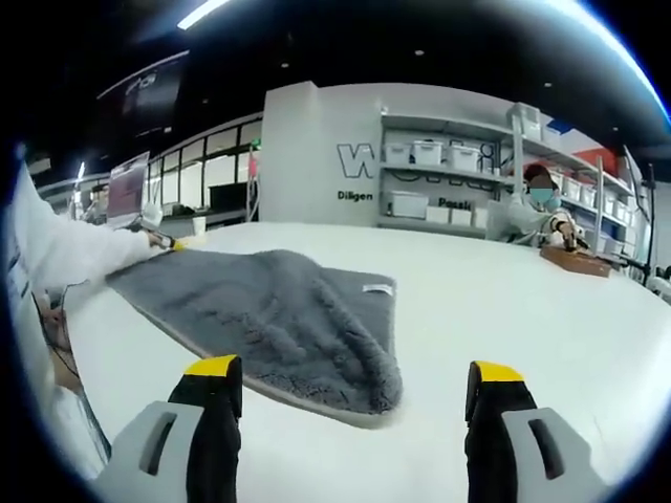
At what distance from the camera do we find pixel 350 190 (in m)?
2.765

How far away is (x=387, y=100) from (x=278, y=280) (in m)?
2.978

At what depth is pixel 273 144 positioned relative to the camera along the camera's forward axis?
8.765 feet

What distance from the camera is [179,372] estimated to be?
0.155 metres

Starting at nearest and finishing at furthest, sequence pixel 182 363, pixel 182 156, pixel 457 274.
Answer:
pixel 182 363, pixel 457 274, pixel 182 156

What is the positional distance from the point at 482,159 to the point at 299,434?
3098 millimetres

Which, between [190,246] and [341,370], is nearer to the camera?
[341,370]

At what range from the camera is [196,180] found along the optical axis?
3.856 meters

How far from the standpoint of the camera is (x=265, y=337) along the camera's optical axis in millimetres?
224

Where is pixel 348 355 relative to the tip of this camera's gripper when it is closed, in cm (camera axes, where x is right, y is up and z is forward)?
(-1.0, -3.5, 7.1)

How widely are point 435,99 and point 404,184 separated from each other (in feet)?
4.355

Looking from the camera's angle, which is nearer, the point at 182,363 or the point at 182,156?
the point at 182,363

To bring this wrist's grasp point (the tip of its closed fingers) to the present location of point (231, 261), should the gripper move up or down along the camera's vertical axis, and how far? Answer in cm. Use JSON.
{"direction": "up", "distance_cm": 5.6}

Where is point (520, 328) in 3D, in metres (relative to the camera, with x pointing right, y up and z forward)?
(0.258, -0.099, 0.244)

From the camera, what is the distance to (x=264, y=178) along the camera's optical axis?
9.290 feet

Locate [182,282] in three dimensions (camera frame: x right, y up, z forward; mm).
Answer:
(-326, -41, 352)

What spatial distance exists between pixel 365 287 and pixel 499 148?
2.984 metres

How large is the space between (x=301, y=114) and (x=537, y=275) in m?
3.120

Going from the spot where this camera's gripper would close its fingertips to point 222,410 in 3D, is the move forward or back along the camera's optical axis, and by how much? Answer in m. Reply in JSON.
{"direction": "back", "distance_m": 0.064}

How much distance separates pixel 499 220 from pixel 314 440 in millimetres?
1596

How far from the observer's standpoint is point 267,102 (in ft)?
8.056

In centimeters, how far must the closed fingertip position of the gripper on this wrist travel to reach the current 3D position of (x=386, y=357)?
7.2

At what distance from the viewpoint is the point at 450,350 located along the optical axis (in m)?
0.220

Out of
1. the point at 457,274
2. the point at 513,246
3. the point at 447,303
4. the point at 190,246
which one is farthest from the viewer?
the point at 513,246

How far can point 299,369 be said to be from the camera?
18.3 cm

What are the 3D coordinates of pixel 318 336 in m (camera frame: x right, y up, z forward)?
(-0.031, -0.082, 0.232)
